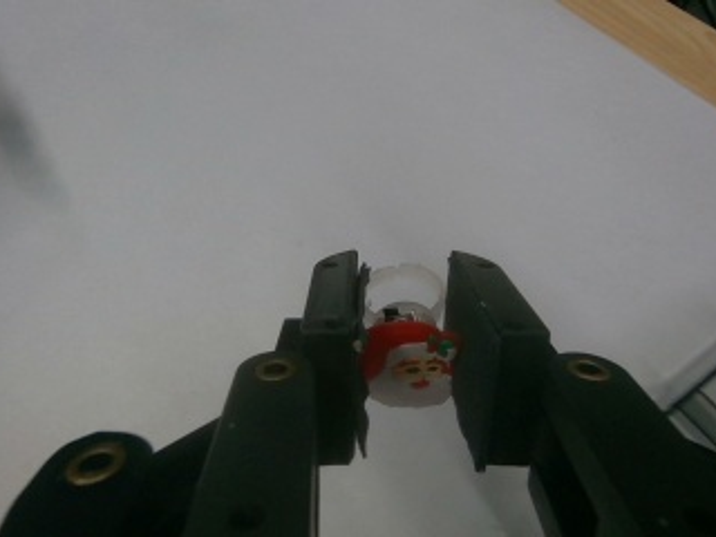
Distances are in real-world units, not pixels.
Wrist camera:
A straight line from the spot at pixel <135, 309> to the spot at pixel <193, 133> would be 4.2 inches long.
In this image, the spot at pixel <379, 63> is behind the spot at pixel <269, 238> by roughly 2.5 inches.
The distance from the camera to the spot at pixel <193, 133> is 10.4 inches.
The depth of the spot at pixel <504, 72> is 11.5 inches.
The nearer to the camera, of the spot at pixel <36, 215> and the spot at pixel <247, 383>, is the spot at pixel <247, 383>.
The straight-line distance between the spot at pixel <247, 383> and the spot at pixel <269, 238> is 6.7 inches.
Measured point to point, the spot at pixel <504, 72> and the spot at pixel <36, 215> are 10.5 inches apart.
